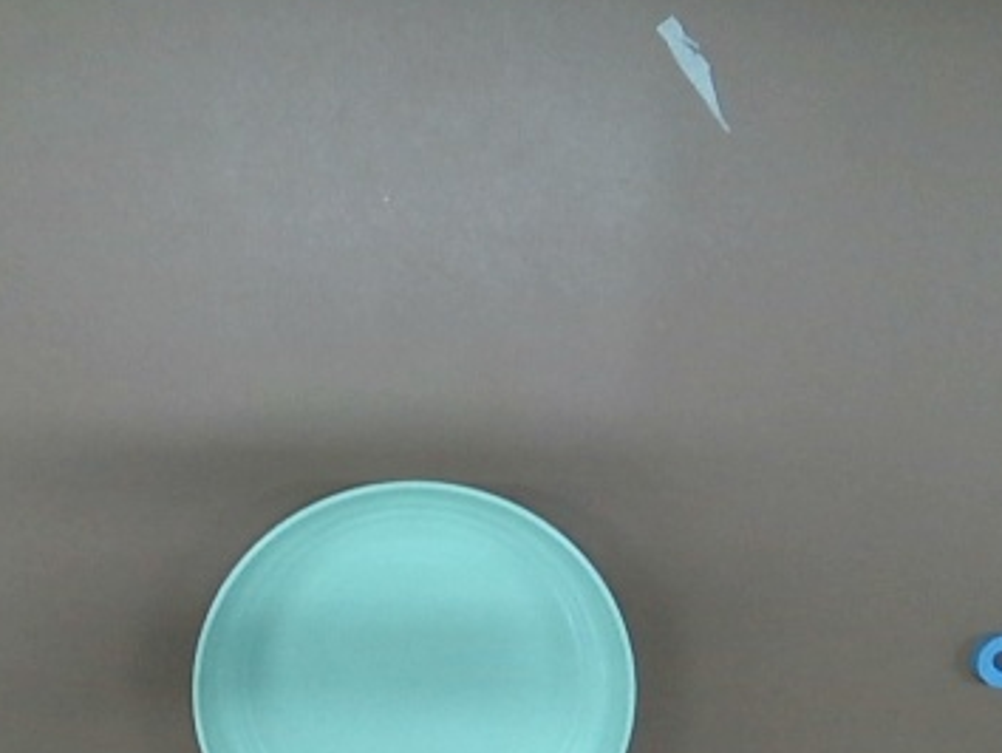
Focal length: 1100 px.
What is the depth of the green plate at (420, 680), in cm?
49.8
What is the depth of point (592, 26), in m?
0.47
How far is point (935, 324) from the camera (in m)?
0.49
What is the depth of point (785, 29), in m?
0.47
